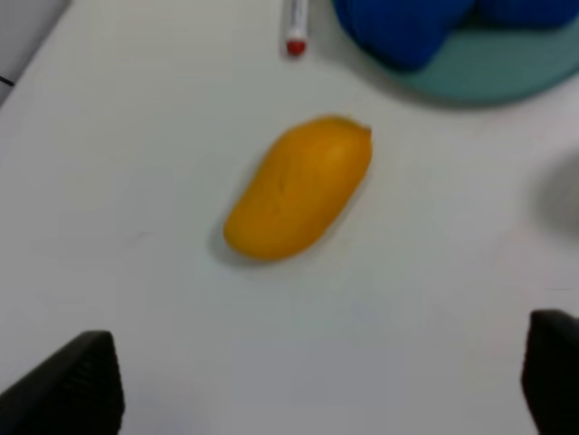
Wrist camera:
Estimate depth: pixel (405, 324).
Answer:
38.7 centimetres
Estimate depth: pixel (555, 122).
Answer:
38.4 centimetres
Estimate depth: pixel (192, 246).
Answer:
42.5 centimetres
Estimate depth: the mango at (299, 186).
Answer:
35.4 centimetres
